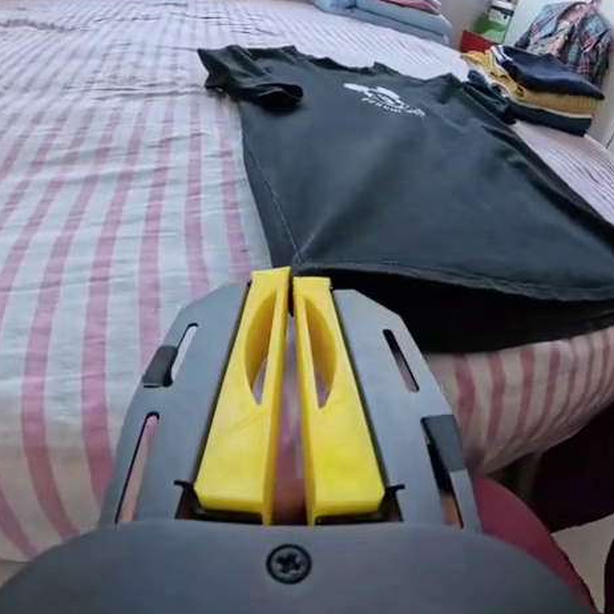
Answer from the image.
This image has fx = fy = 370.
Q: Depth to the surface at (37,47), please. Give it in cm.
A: 55.4
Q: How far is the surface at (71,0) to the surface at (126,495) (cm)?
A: 168.4
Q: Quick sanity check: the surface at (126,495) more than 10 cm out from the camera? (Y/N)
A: N
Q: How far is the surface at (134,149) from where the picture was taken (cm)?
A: 36.7
